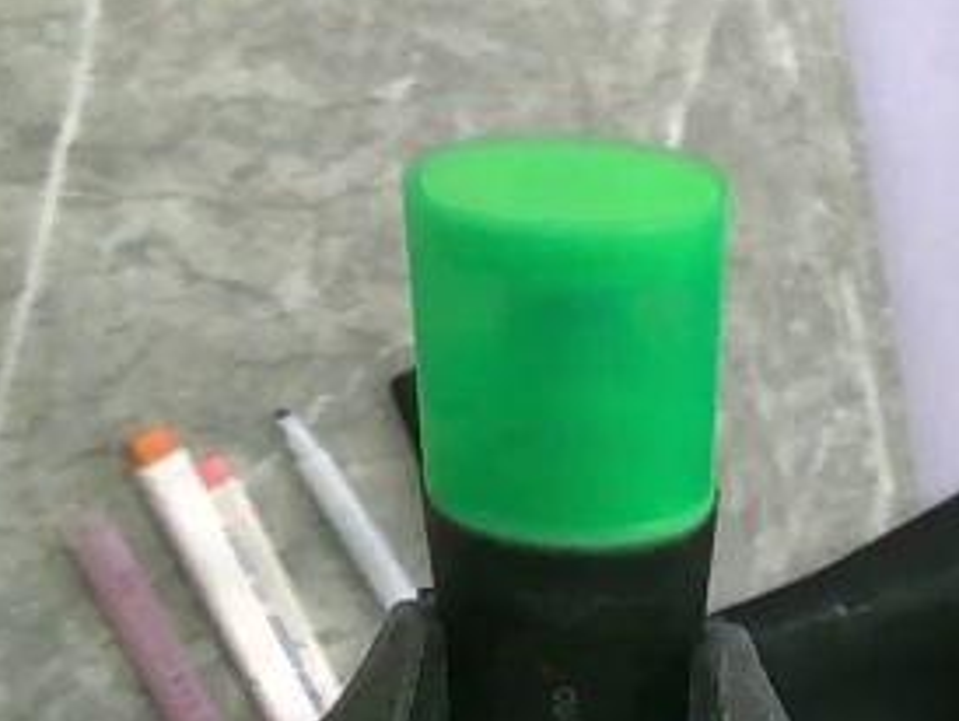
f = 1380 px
Input: Tell me if the green pen cap would slide into a 5.5 centimetres opening without touching the sides. Reply YES or NO.
Output: YES.
Input: Looking at this photo, is the white pen seen at <309, 449> or the green pen cap farther from where the picture was taken?
Output: The white pen.
